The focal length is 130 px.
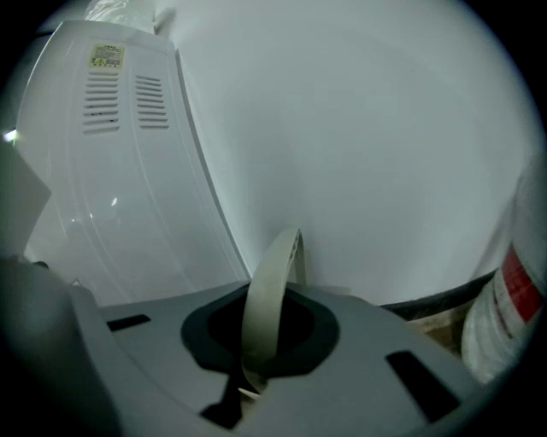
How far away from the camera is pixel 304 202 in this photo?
0.166 meters

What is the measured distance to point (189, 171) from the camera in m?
0.200

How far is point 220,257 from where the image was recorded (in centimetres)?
24.7

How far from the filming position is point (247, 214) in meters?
0.213

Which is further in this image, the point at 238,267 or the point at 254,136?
the point at 238,267

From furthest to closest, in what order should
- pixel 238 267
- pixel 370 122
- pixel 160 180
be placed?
pixel 238 267 > pixel 160 180 > pixel 370 122

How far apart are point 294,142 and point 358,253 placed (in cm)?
17.3

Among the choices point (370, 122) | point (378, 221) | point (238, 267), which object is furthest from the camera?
point (238, 267)

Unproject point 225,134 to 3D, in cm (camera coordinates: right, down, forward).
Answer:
(-6.8, -12.7, 17.0)

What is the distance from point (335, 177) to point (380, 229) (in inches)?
3.58

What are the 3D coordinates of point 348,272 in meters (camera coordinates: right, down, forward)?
(0.124, 0.087, 0.179)

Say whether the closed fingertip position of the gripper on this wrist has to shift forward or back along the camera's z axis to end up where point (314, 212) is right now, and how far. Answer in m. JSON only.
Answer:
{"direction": "forward", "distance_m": 0.059}

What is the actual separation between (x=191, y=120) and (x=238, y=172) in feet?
0.477

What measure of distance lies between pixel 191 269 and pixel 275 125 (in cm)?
25.2

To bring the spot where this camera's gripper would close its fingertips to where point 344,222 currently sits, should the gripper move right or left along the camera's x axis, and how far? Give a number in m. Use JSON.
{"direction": "right", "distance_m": 0.103}

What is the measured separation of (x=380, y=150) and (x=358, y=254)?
13.9cm

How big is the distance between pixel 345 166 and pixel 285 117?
9.3 centimetres

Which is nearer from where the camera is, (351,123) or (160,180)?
(351,123)

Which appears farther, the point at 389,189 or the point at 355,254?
the point at 355,254

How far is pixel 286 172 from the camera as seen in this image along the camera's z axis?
0.160 metres

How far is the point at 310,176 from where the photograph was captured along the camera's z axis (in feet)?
0.493

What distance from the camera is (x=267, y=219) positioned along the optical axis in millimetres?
199

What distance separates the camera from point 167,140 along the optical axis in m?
0.161

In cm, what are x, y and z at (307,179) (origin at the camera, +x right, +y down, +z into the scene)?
(4.6, -4.8, 15.3)

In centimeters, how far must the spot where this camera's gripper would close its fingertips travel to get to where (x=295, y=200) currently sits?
10.8

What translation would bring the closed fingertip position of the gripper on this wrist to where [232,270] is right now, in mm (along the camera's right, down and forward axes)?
(-77, 61, 161)

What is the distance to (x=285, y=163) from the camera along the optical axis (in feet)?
0.511
